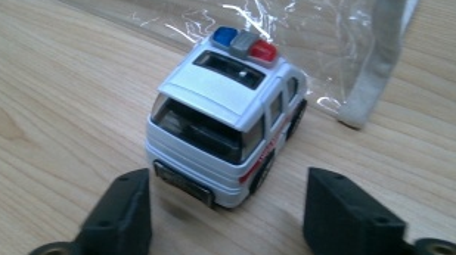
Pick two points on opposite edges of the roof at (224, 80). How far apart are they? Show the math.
Physical size ≈ 2.5 cm
Edge pixels: (183, 60), (260, 98)
Size in the image = √((260 − 183)² + (98 − 60)²) = 86 px
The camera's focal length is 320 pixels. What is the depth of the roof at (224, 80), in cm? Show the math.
Distance = focal length × physical size ÷ size in the image = 320 × 2.5 ÷ 86 = 9.3 cm
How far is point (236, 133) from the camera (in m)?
0.096
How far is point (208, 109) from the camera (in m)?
0.094
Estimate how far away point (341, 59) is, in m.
0.154
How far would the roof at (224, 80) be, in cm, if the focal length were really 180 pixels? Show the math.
Distance = focal length × physical size ÷ size in the image = 180 × 2.5 ÷ 86 = 5.2 cm
